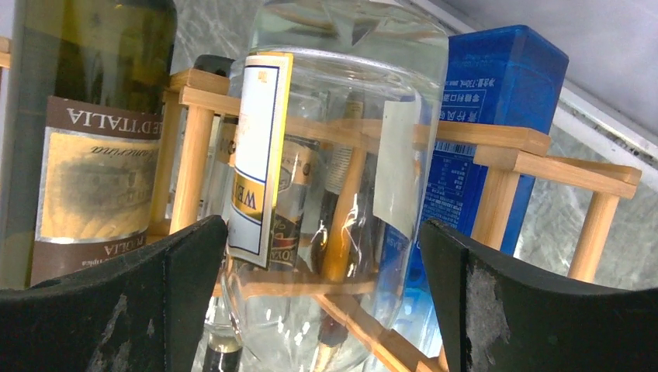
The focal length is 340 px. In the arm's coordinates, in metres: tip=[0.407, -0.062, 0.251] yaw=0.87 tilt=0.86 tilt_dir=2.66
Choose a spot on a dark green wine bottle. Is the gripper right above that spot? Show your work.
Dark green wine bottle: pixel (92, 52)
Spot straight below the gripper: (322, 226)
Gap right in the image ≈ -0.116 m
Gap up in the image ≈ 0.083 m
Image right, in the arm's axes = (cos(yaw), sin(yaw)) = (cos(0.87), sin(0.87)) = (0.645, 0.764)
Image up, in the arm's axes = (-sin(yaw), cos(yaw)) = (-0.764, 0.645)
Move = gap right * image right + gap up * image up = -0.116 * (0.645, 0.764) + 0.083 * (-0.764, 0.645) = (-0.138, -0.035) m
Goal = tip + move = (0.407, -0.062) + (-0.138, -0.035) = (0.269, -0.097) m
Distance to move = sqrt((-0.138)^2 + (-0.035)^2) = 0.142 m
Lined up (within 0.02 m)? 0.142 >= 0.02, so no
